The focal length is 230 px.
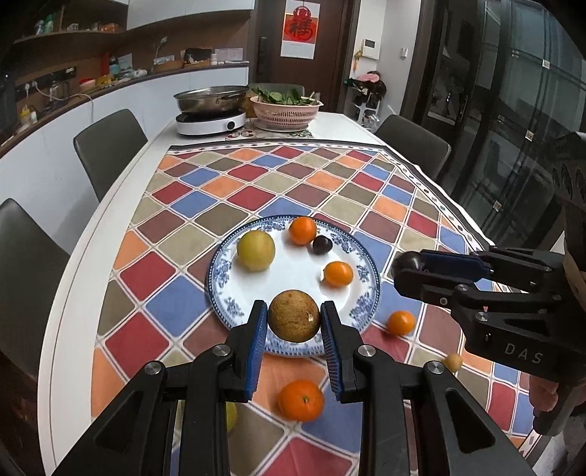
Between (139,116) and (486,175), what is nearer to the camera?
(486,175)

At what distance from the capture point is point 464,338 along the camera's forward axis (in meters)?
0.231

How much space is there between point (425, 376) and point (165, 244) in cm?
34.7

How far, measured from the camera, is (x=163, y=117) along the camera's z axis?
58.22 inches

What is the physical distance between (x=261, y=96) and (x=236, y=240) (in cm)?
66.1

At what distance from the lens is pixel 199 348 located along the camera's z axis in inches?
8.21

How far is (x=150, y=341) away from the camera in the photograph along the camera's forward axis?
0.203 m

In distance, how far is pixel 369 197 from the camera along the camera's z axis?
455mm

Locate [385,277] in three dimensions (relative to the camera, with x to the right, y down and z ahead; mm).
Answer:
(130, 54, 304)

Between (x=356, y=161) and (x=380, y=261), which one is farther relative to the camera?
(x=356, y=161)

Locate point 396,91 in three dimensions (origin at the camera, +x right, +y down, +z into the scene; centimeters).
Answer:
(88.9, -128.5, 158.4)

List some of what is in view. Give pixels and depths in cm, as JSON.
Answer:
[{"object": "worktop", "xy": [119, 203], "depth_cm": 37.9}, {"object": "plate", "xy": [366, 264], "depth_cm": 30.1}]

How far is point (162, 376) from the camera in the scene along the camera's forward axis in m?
0.059

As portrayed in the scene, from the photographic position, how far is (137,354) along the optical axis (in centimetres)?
18.8

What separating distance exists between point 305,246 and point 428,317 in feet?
0.655

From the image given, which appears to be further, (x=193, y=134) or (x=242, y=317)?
(x=193, y=134)

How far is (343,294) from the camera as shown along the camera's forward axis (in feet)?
0.898

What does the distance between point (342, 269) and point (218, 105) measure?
61.8cm
